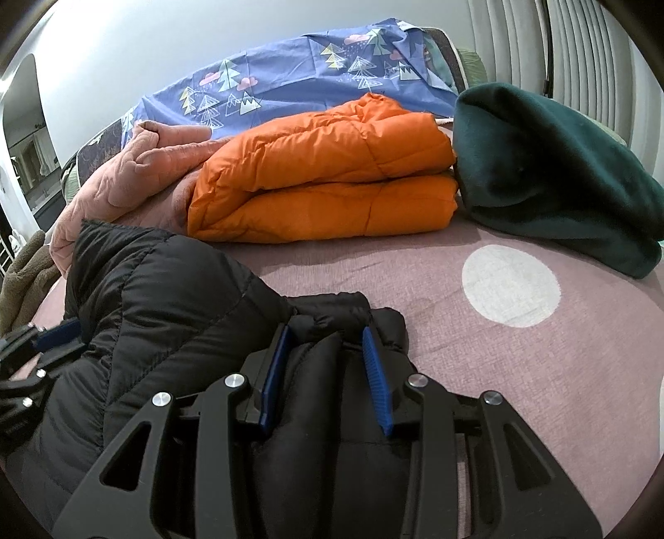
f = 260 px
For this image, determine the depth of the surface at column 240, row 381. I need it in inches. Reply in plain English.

The surface at column 240, row 381 appears at a camera distance of 3 in.

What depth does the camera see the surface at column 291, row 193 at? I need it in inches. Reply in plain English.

As far as I can tell, the surface at column 291, row 193 is 7 in from the camera.

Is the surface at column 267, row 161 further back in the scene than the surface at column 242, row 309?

Yes.

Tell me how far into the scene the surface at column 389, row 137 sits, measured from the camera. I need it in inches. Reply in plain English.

The distance between the lens and the surface at column 389, row 137 is 6 in.

